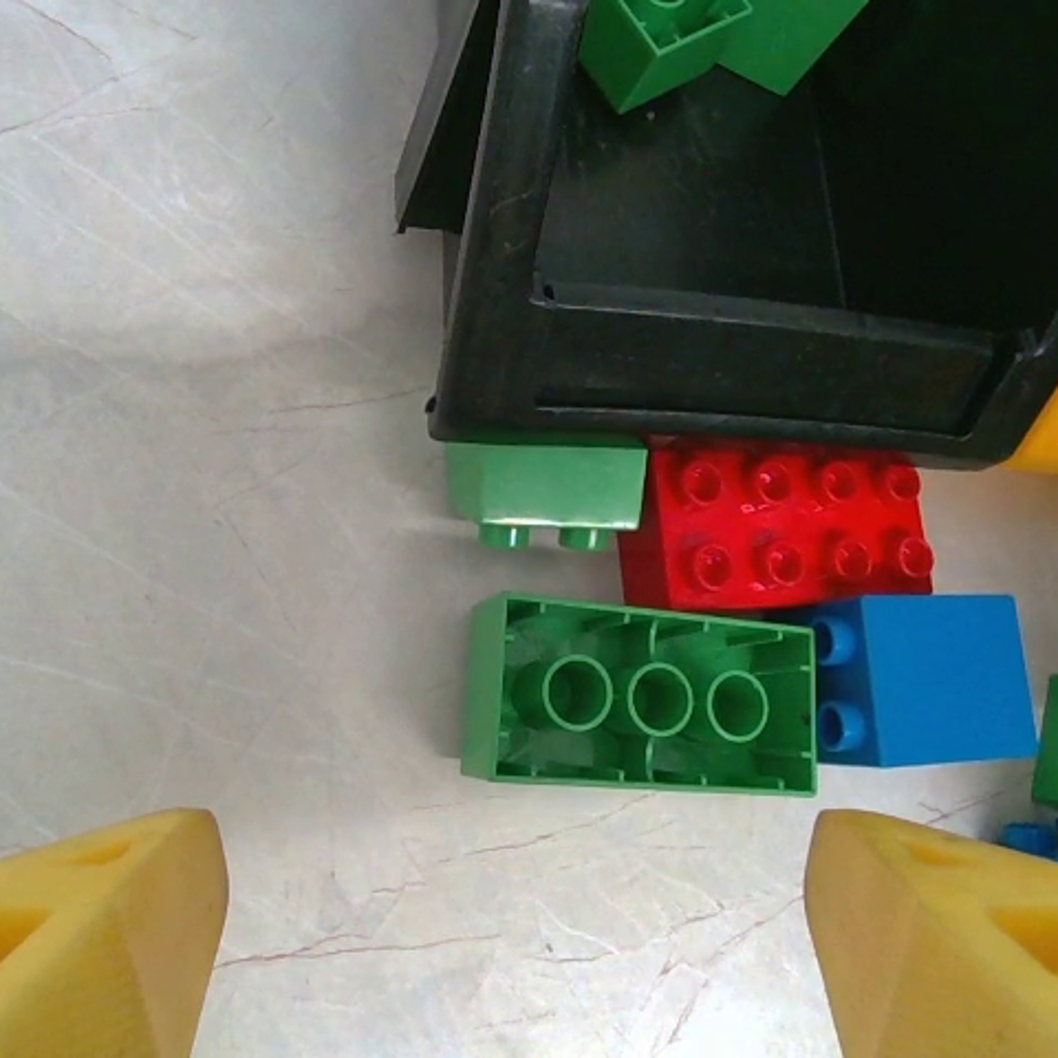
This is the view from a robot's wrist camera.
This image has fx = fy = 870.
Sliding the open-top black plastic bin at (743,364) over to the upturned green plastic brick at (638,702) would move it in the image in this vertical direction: down.
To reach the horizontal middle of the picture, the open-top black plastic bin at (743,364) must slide left.
